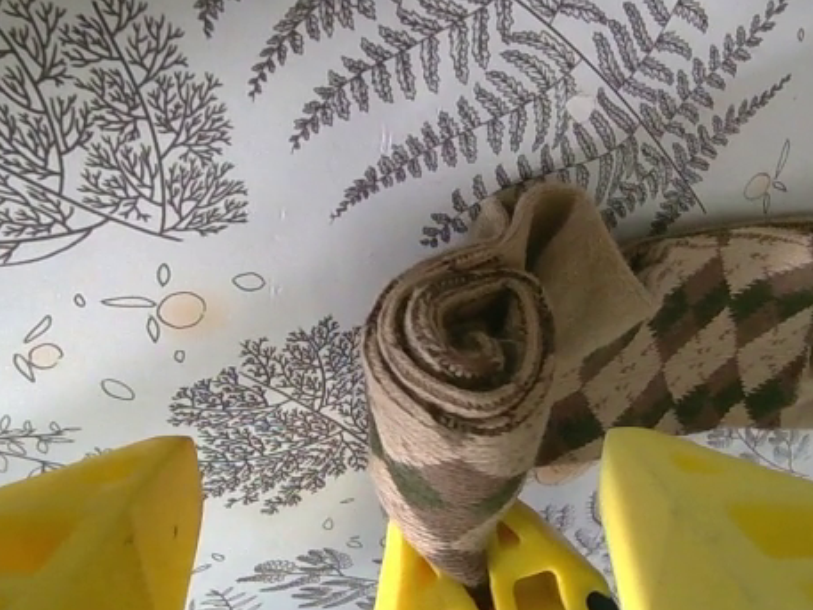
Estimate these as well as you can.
(1) gripper has to go right for the tan-and-brown argyle knitted sock seen at <531, 338>?
[a] No
[b] Yes
Solution: [b]
(2) how far forward along the approach axis is the tan-and-brown argyle knitted sock seen at <531, 338> relative to the finger tips
[a] 19 mm
[b] 31 mm
[c] 48 mm
[d] 75 mm
Solution: [b]
